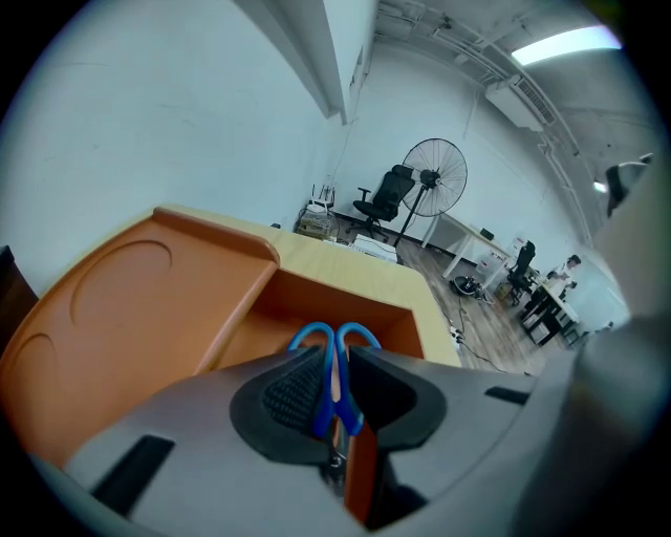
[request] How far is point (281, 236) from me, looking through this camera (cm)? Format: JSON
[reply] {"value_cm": 27.1}
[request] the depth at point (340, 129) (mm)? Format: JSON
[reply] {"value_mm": 1911}
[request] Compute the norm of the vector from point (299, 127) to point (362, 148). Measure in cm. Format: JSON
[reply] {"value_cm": 171.9}
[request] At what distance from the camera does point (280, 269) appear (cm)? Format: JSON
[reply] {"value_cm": 11.6}
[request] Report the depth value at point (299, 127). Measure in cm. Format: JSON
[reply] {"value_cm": 85.7}
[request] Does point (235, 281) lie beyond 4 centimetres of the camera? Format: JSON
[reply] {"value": true}
